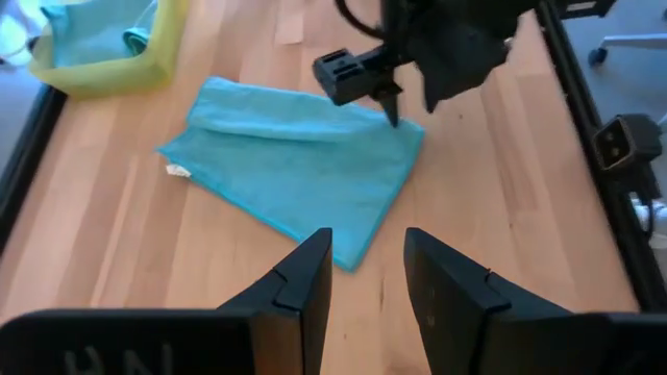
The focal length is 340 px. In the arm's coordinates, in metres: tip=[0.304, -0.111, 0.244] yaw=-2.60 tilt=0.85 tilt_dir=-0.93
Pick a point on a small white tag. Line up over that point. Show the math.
Small white tag: pixel (174, 170)
Where the gripper would land: (377, 330)
Offset right in the image ≈ -0.251 m
Offset up in the image ≈ 0.196 m
Image right, in the arm's axes = (cos(yaw), sin(yaw)) = (cos(-2.60), sin(-2.60)) = (-0.857, -0.516)
Image up, in the arm's axes = (-sin(yaw), cos(yaw)) = (0.516, -0.857)
Move = offset right × image right + offset up × image up = -0.251 × (-0.857, -0.516) + 0.196 × (0.516, -0.857) = (0.316, -0.038) m
New position = tip + move = (0.304, -0.111) + (0.316, -0.038) = (0.620, -0.149) m
Length of the move = √(0.316² + (-0.038)²) = 0.318 m
Lined up already (within 0.02 m)? 0.318 ≥ 0.02, so no
